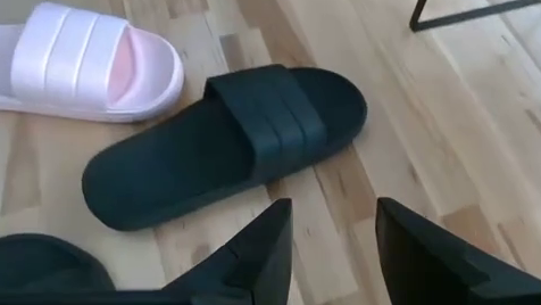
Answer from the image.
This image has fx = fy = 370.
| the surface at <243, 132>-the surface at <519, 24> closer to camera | The surface at <243, 132> |
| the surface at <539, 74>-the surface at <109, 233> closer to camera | The surface at <109, 233> |
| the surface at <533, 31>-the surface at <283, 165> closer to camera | The surface at <283, 165> |
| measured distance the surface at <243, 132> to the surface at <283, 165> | 0.044 m |
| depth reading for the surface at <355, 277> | 0.287 m |
